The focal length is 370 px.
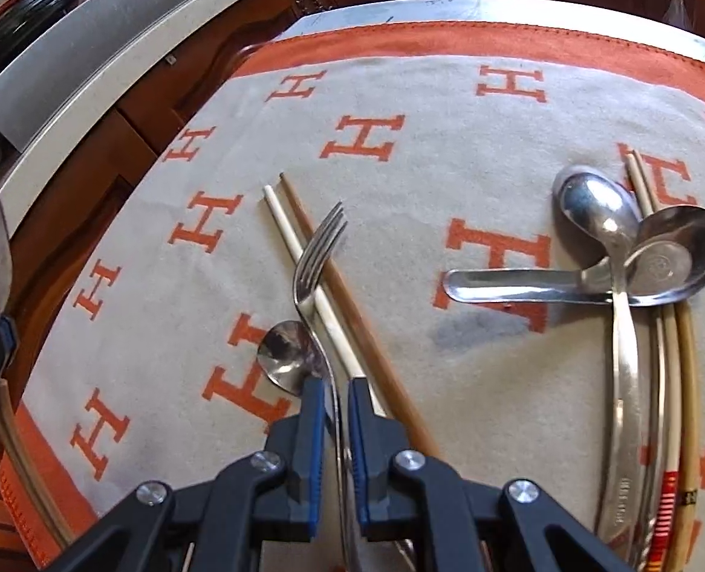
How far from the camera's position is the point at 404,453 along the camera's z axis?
0.270 feet

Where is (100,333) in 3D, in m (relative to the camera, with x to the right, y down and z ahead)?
(-0.167, 0.031, 0.203)

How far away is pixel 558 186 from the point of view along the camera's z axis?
0.152m

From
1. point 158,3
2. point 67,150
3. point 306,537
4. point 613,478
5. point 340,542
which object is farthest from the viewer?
point 158,3

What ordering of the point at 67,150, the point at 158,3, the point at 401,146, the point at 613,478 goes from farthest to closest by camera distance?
the point at 158,3 → the point at 67,150 → the point at 401,146 → the point at 613,478

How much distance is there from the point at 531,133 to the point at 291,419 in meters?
0.185

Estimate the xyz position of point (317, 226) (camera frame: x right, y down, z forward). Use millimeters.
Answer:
(-18, -30, 186)

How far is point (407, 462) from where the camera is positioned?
7.9 centimetres

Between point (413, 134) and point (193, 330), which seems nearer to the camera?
point (193, 330)

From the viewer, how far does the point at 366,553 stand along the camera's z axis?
0.340ft

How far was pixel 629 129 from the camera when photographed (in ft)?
0.512

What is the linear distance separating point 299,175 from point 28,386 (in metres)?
0.281

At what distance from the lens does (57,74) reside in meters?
0.259

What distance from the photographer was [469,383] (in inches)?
4.93

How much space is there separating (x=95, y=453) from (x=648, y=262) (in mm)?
289

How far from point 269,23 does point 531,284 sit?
0.568 metres

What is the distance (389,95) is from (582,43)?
0.580 feet

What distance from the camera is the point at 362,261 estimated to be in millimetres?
166

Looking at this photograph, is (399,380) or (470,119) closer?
(399,380)

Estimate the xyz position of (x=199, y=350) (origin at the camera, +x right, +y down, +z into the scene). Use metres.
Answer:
(-0.075, 0.032, 0.170)

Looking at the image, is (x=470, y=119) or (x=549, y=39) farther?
(x=549, y=39)

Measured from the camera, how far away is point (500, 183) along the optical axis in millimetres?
164

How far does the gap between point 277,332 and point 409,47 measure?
10.18 inches
